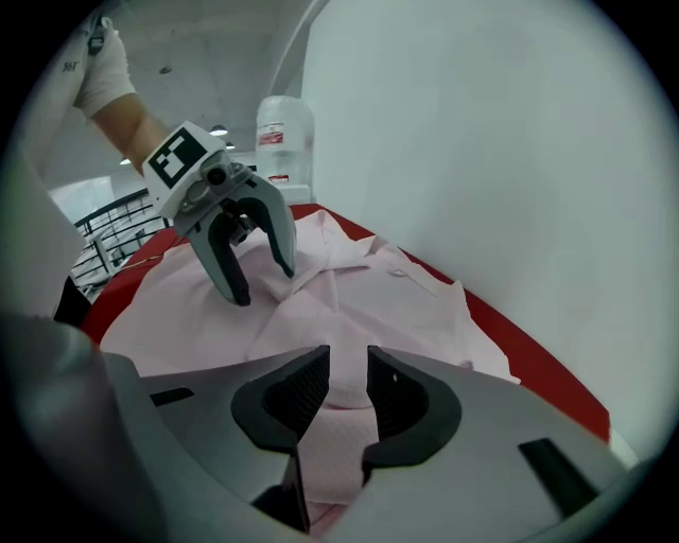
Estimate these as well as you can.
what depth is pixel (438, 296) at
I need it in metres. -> 0.238
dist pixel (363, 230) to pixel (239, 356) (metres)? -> 0.442
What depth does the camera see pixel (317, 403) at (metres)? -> 0.088
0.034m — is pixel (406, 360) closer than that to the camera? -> No
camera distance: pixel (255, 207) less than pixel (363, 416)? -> No
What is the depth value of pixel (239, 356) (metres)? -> 0.127
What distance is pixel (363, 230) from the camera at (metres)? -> 0.485
